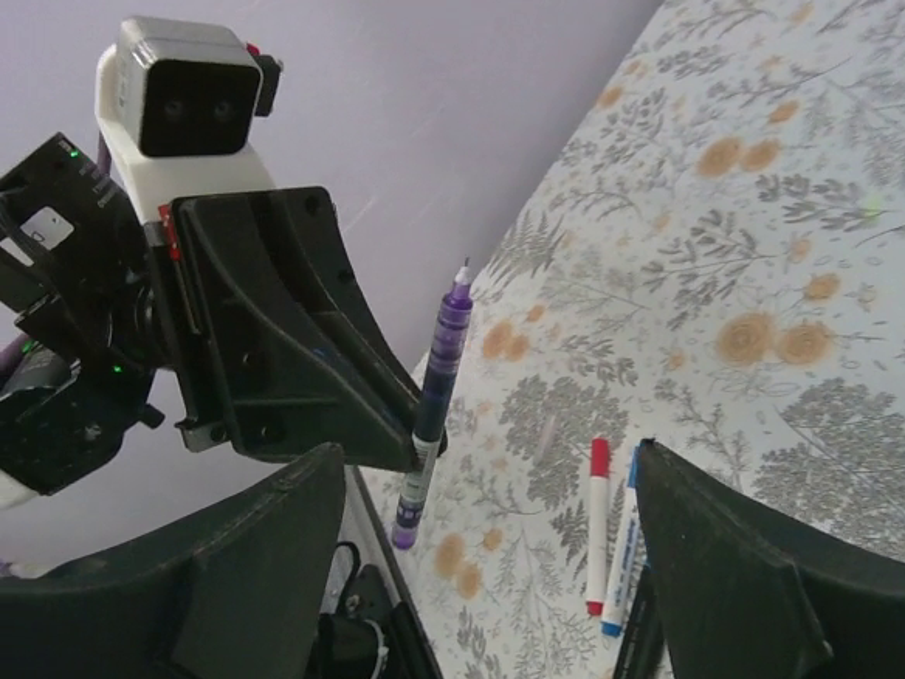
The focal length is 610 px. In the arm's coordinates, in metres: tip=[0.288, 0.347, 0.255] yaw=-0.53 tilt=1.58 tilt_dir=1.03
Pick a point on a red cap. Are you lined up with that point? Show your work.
Red cap: pixel (600, 448)
Where the gripper would land if it went straight down: (874, 657)
Gap right in the image ≈ -0.126 m
Gap up in the image ≈ 0.169 m
Image right, in the arm's axes = (cos(yaw), sin(yaw)) = (cos(-0.53), sin(-0.53)) = (0.863, -0.506)
Image up, in the arm's axes = (-sin(yaw), cos(yaw)) = (0.506, 0.863)
Move = gap right * image right + gap up * image up = -0.126 * (0.863, -0.506) + 0.169 * (0.506, 0.863) = (-0.023, 0.210) m
Target = tip + move = (0.288, 0.347) + (-0.023, 0.210) = (0.265, 0.557) m
Distance to move = sqrt((-0.023)^2 + 0.210^2) = 0.211 m
Lined up (within 0.02 m)? 0.211 >= 0.02, so no
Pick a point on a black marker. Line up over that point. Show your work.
Black marker: pixel (642, 650)
Where the gripper would land if it went straight down: (874, 657)
Gap right in the image ≈ -0.113 m
Gap up in the image ≈ 0.025 m
Image right, in the arm's axes = (cos(yaw), sin(yaw)) = (cos(-0.53), sin(-0.53)) = (0.863, -0.506)
Image up, in the arm's axes = (-sin(yaw), cos(yaw)) = (0.506, 0.863)
Move = gap right * image right + gap up * image up = -0.113 * (0.863, -0.506) + 0.025 * (0.506, 0.863) = (-0.085, 0.079) m
Target = tip + move = (0.288, 0.347) + (-0.085, 0.079) = (0.203, 0.426) m
Distance to move = sqrt((-0.085)^2 + 0.079^2) = 0.116 m
Lined up already (within 0.02 m)? 0.116 >= 0.02, so no
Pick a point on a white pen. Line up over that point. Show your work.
White pen: pixel (597, 538)
Where the gripper would land if it went straight down: (874, 657)
Gap right in the image ≈ -0.137 m
Gap up in the image ≈ 0.103 m
Image right, in the arm's axes = (cos(yaw), sin(yaw)) = (cos(-0.53), sin(-0.53)) = (0.863, -0.506)
Image up, in the arm's axes = (-sin(yaw), cos(yaw)) = (0.506, 0.863)
Move = gap right * image right + gap up * image up = -0.137 * (0.863, -0.506) + 0.103 * (0.506, 0.863) = (-0.066, 0.158) m
Target = tip + move = (0.288, 0.347) + (-0.066, 0.158) = (0.222, 0.505) m
Distance to move = sqrt((-0.066)^2 + 0.158^2) = 0.171 m
Lined up already (within 0.02 m)? 0.171 >= 0.02, so no
